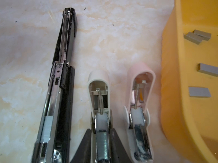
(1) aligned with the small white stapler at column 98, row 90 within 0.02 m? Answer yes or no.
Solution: no
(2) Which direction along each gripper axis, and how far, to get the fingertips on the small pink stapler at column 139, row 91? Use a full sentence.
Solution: Expressed in the hand's own frame, the displacement to the small pink stapler at column 139, row 91 is 0.043 m to the right, 0.035 m up and 0.019 m forward.
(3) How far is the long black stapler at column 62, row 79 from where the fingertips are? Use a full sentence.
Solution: Measured from the fingertips, the long black stapler at column 62, row 79 is 0.086 m away.
